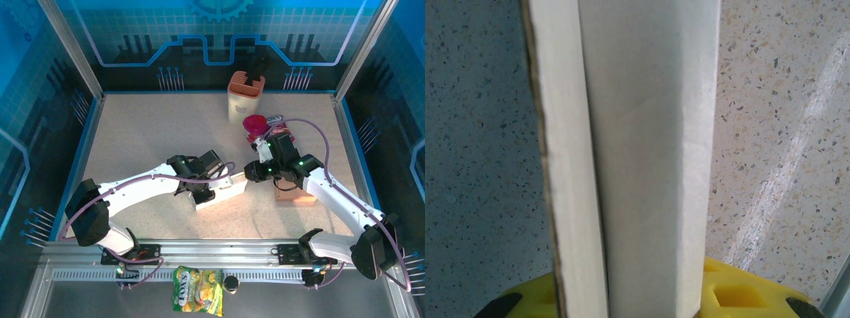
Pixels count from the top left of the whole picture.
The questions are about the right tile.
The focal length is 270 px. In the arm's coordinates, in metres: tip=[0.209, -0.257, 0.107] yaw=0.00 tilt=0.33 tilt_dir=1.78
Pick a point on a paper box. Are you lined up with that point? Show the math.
Paper box: pixel (649, 154)
Going straight down, the gripper lands at: (664, 196)
Offset right in the image ≈ 0.003 m
Offset up in the image ≈ 0.043 m
Image right, in the arm's axes = (cos(yaw), sin(yaw)) = (cos(0.00), sin(0.00)) = (1.000, 0.000)
Image up, in the arm's axes = (-sin(yaw), cos(yaw)) = (0.000, 1.000)
Move = offset right × image right + offset up × image up = 0.003 × (1.000, 0.000) + 0.043 × (0.000, 1.000) = (0.003, 0.043) m
Goal = tip + move = (0.209, -0.257) + (0.003, 0.043) = (0.212, -0.214) m
Distance to move = √(0.003² + 0.043²) = 0.043 m
Lined up (within 0.02 m)? 0.043 ≥ 0.02, so no
